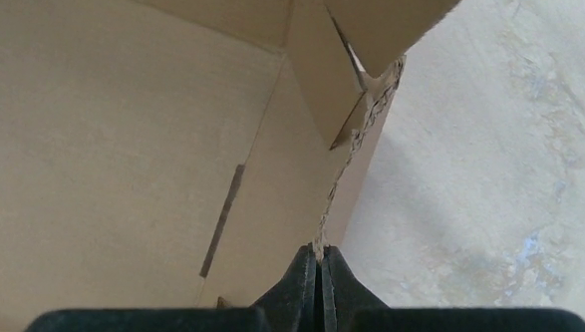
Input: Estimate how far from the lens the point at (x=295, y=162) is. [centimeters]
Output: Depth: 23.3 centimetres.
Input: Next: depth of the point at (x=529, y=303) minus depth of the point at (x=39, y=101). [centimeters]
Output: That's about 4.4 centimetres.
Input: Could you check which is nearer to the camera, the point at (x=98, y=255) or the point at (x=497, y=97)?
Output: The point at (x=98, y=255) is nearer the lens.
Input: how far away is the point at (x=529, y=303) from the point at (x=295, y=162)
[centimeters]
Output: Best guess: 18.1 centimetres.
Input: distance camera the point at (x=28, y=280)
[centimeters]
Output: I'd say 22.2 centimetres.
